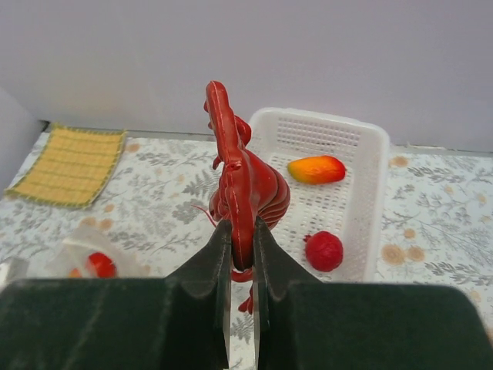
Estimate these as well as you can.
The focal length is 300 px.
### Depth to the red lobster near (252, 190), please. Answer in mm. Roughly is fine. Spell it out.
One hundred thirty-nine millimetres.

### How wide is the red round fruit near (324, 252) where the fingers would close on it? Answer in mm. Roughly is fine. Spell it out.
Sixty-one millimetres.

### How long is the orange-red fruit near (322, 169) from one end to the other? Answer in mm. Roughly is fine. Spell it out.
One hundred seven millimetres.

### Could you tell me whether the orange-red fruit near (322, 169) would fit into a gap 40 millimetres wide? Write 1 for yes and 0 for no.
0

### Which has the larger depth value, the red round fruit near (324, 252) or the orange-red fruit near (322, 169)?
The orange-red fruit.

